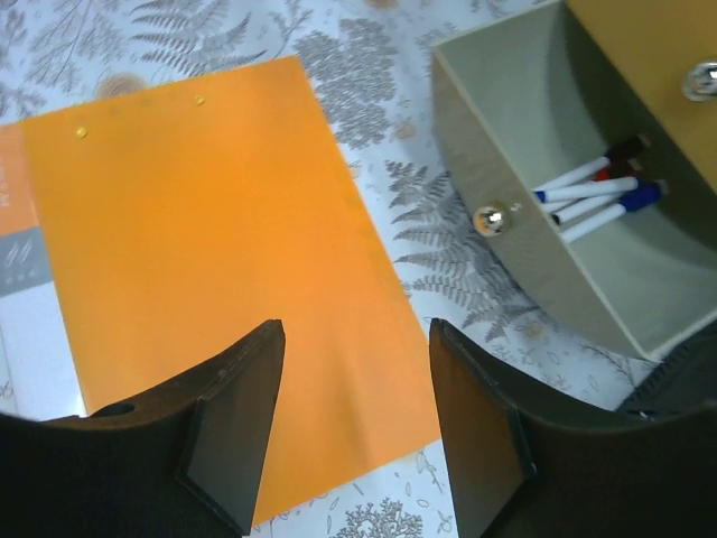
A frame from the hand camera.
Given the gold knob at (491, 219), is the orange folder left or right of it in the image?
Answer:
Left.
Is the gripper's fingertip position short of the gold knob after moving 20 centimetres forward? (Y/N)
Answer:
N.
